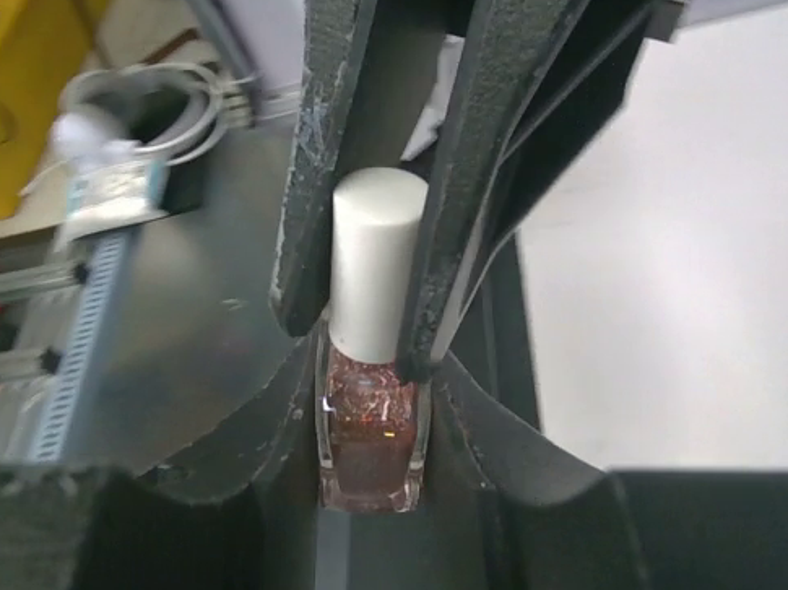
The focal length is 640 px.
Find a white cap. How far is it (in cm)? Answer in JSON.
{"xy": [381, 202], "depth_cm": 9.4}
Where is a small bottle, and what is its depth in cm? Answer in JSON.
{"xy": [372, 416], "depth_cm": 10.7}
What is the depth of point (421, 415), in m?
0.109
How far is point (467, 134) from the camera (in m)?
0.084
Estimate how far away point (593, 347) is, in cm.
54.9
